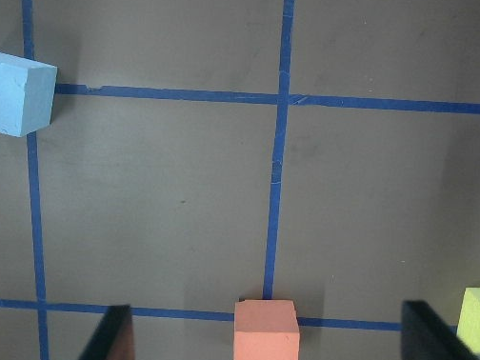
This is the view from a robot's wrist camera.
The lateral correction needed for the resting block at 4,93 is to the left.
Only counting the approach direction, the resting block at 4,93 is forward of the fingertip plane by 0.220 meters.
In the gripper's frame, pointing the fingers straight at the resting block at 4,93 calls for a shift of 0.206 meters left and 0.087 meters up.
